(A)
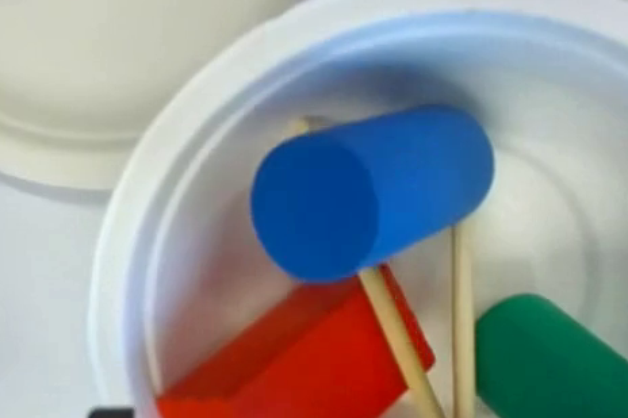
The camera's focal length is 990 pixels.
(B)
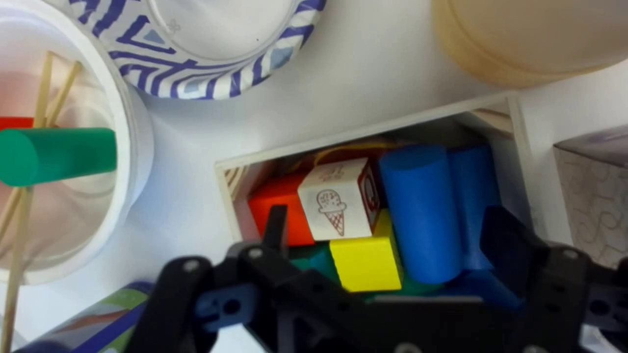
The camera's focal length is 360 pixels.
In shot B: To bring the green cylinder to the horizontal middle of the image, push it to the right.
